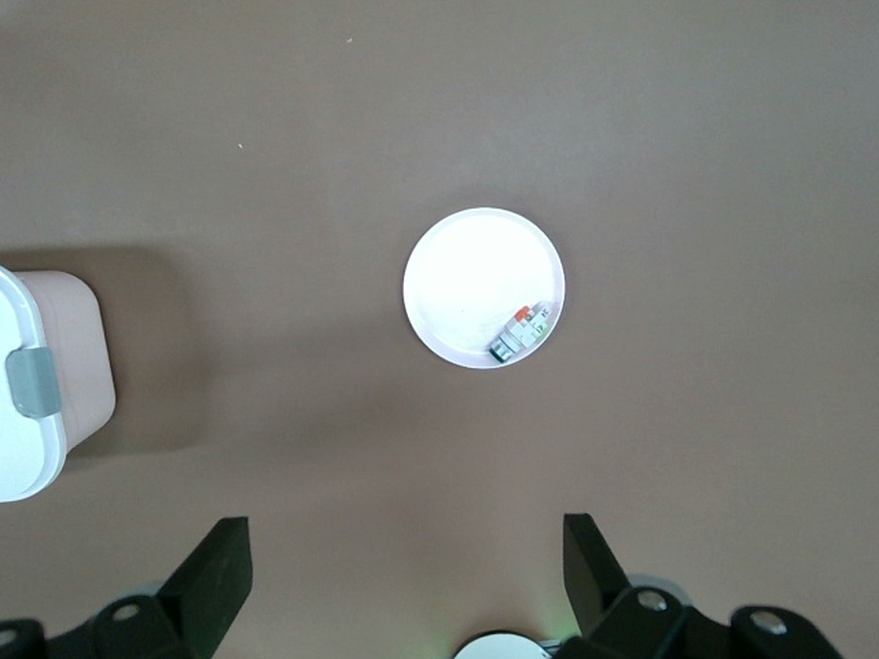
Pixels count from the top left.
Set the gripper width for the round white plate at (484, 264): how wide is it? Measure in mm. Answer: 185 mm.
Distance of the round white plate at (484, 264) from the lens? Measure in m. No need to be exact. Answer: 0.62 m.
